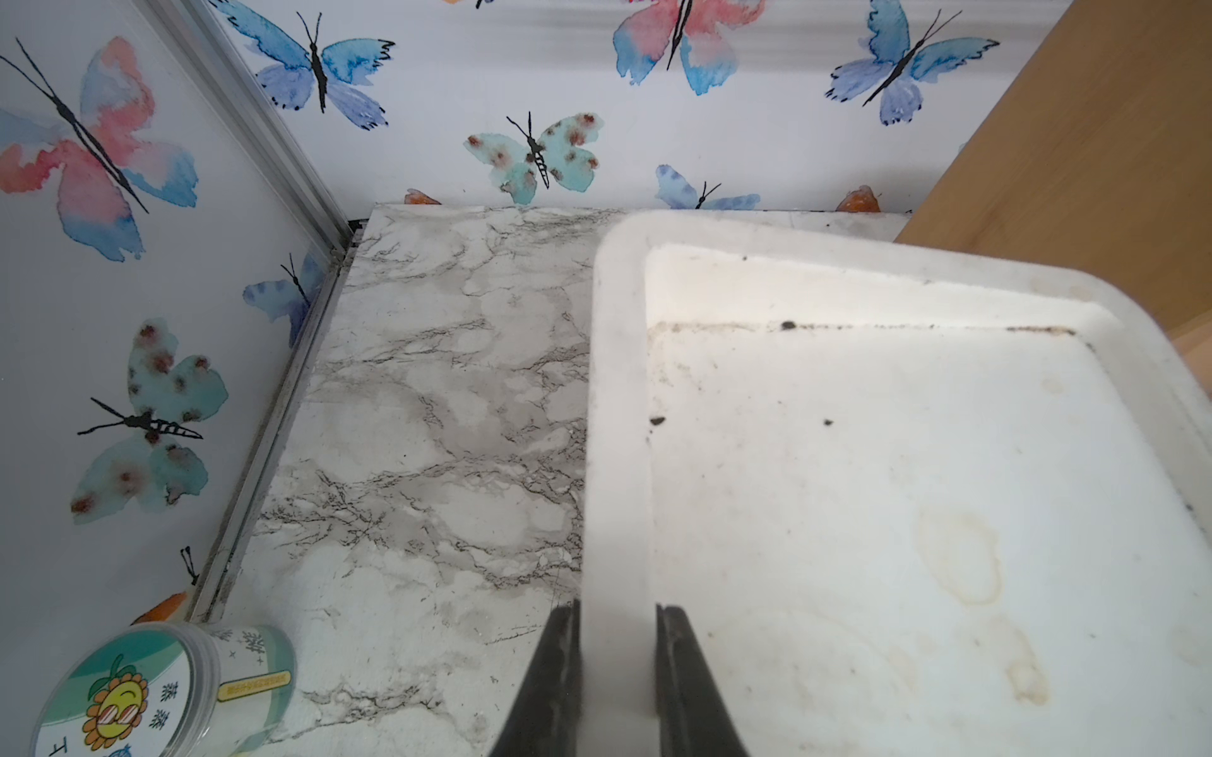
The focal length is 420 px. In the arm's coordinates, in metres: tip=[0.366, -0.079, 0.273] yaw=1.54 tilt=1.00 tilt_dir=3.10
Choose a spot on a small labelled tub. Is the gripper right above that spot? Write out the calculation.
Small labelled tub: at (158, 694)
Where the gripper would land: (610, 622)
Offset right in the image ≈ -0.245 m
Offset up in the image ≈ -0.026 m
Image right, in the arm's axes = (cos(yaw), sin(yaw)) = (cos(1.54), sin(1.54)) = (0.031, 1.000)
Image up, in the arm's axes = (-sin(yaw), cos(yaw)) = (-1.000, 0.031)
Move = offset right × image right + offset up × image up = -0.245 × (0.031, 1.000) + (-0.026) × (-1.000, 0.031) = (0.018, -0.246) m
Goal = tip + move = (0.366, -0.079) + (0.018, -0.246) = (0.384, -0.325) m
Distance to move = √(0.018² + (-0.246)²) = 0.247 m
Lined up (within 0.02 m)? 0.247 ≥ 0.02, so no
